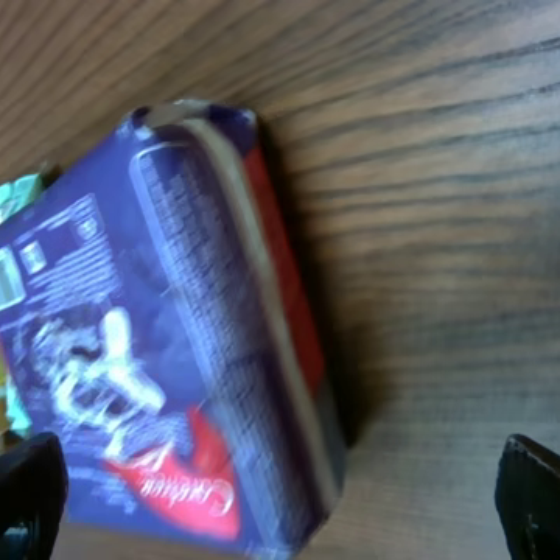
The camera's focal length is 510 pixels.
Operator: Tell me the x, y, z offset in mm from the gripper's fingertips to the packet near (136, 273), along camera axes x right, y down, z forward.
Robot: (-37, -36, 35)
